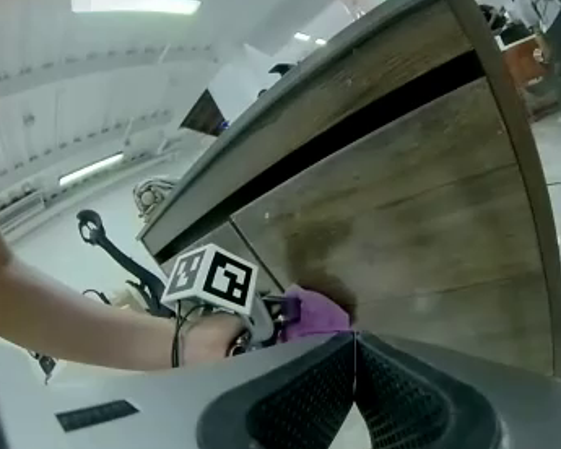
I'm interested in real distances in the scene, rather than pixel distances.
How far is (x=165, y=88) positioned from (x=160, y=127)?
1023 mm

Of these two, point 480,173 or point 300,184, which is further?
point 300,184

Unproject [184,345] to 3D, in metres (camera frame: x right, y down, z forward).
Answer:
(-0.109, 0.130, 0.262)

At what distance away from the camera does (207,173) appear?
1.198 ft

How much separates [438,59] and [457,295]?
0.844ft

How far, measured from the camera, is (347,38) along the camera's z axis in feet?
0.56

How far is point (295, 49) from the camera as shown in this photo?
10.901ft

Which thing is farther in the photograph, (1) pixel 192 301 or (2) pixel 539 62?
(2) pixel 539 62

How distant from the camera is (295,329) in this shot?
35.2 cm

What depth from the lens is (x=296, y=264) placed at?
0.36m

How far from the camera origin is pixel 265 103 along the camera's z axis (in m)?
0.24

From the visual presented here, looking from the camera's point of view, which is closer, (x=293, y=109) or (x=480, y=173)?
(x=480, y=173)

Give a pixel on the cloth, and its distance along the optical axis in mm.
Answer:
(316, 316), 342 mm

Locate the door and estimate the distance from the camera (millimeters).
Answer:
(402,189), 218 millimeters

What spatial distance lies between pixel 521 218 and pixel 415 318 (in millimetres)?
196

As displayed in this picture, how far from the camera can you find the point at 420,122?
7.01 inches

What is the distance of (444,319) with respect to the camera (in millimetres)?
266

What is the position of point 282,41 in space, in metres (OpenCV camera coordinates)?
(-0.135, -2.990, 3.563)

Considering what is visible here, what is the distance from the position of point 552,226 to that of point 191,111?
5.30m
